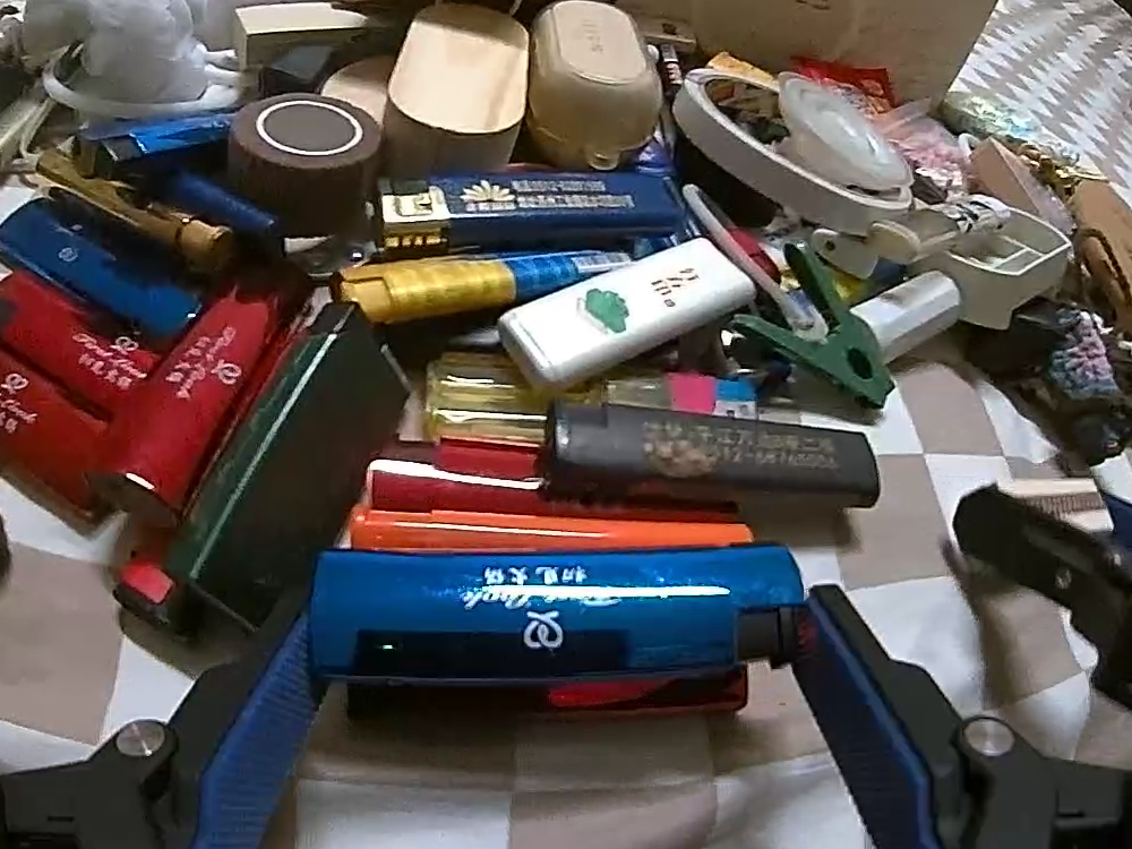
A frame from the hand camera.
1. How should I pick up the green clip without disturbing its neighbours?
Grip it gently and lift slowly.
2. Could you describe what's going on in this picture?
A gripper is closed around an item in front of a crowded pile of lighters in many colours. Behind them are wooden and plastic containers, a green clip and other odds and ends. Everything rests on a checked cloth.
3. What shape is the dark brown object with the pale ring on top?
It is a short, round cylinder with a flat top.
